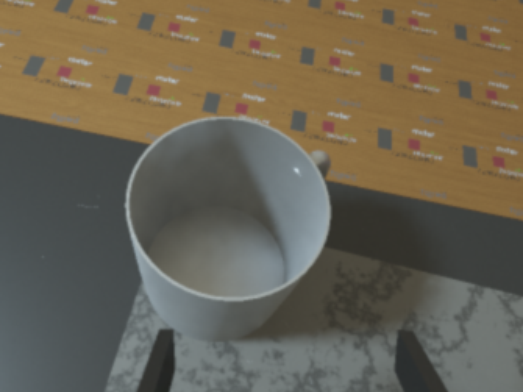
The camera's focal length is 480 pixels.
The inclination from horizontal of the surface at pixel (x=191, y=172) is 89°.
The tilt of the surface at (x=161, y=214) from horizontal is 88°.
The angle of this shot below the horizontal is 61°.
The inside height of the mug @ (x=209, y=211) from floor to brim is 102 mm.
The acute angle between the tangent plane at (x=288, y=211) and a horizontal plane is 89°.
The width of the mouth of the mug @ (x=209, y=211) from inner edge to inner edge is 96 mm.
